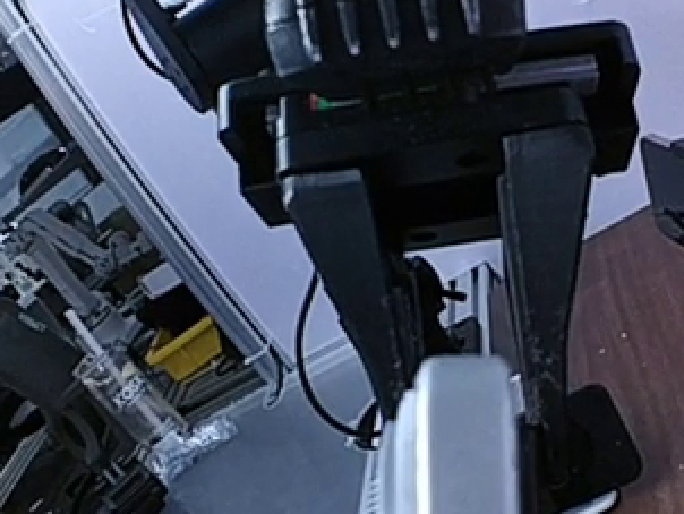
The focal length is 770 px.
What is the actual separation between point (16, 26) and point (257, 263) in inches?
15.79

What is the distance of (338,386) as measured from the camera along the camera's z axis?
2.765 feet

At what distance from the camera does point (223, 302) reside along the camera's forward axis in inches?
36.36

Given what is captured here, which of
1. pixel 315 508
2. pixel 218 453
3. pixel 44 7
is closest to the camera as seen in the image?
pixel 315 508

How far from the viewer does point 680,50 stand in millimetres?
729

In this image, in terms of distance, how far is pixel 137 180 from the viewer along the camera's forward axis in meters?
0.876

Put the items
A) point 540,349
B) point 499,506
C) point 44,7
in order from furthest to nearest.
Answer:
point 44,7 > point 540,349 > point 499,506

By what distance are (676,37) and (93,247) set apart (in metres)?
1.153

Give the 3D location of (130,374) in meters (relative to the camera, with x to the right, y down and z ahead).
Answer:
(-0.263, 0.143, 0.920)

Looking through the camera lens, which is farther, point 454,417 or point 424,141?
point 424,141

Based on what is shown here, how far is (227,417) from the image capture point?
0.944 metres

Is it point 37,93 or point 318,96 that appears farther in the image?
point 37,93

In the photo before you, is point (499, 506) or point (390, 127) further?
point (390, 127)

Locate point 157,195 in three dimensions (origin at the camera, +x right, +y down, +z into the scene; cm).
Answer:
(-21.7, -7.0, 88.4)

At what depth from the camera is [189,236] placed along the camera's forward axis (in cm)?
90.0

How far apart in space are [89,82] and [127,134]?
0.248ft

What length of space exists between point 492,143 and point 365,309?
0.046 meters

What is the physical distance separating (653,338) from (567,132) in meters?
0.463

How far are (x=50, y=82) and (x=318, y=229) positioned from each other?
772 millimetres

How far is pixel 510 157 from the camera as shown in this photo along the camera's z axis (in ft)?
0.530

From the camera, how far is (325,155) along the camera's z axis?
169 mm

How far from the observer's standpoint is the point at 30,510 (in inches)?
136.46

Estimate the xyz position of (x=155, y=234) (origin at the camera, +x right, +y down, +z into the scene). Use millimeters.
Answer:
(-221, -26, 893)
